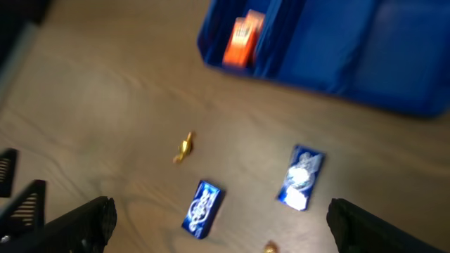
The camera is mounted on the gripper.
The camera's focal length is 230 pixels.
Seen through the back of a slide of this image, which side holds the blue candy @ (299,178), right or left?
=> left
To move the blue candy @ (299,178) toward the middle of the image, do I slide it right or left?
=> left
